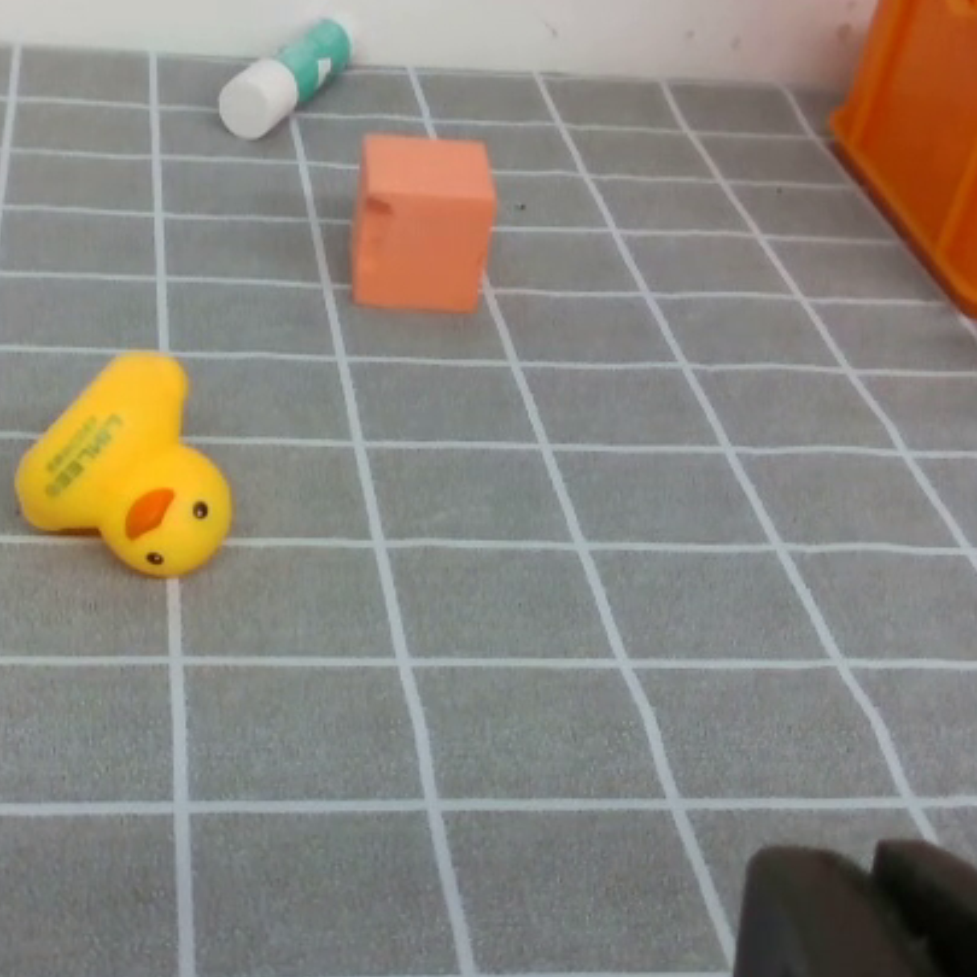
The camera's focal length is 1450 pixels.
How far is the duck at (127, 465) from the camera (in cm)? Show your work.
Real size: about 4.4 cm
Opposite edges: (66, 408), (216, 548)
Apparent size = sqrt((216 - 66)^2 + (548 - 408)^2) = 205 px
Distance from the camera = focal length * real size / apparent size = 1450 * 4.4 / 205 = 31.1 cm
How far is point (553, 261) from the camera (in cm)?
46.1
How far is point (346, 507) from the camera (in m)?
0.356
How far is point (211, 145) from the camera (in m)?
0.502
